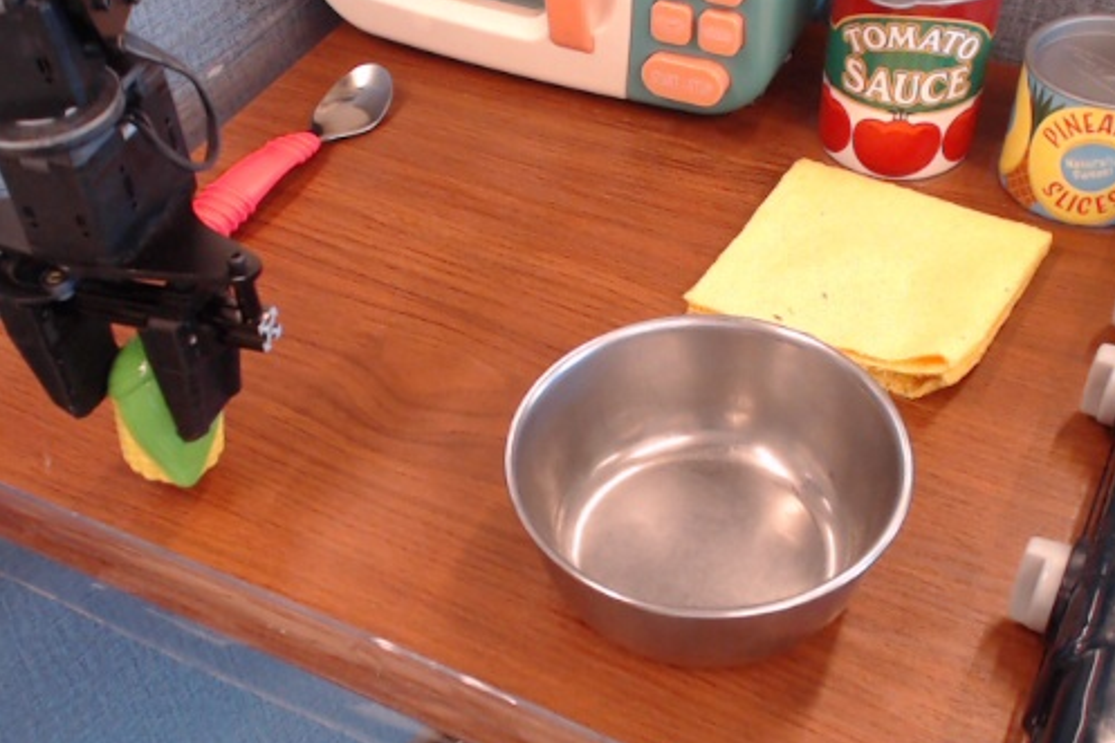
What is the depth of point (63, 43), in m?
0.338
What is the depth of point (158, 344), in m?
0.389
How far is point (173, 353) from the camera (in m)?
0.390
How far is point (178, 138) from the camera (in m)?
0.395
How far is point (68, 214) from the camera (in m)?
0.368
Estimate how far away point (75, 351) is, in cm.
42.2
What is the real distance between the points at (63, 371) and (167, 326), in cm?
5.6
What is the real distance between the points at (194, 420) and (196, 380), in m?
0.019
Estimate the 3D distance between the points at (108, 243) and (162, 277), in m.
0.017
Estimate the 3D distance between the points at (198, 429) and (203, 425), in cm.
0.3
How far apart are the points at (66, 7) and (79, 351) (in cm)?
12.1
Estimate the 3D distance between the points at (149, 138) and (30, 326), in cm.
7.0
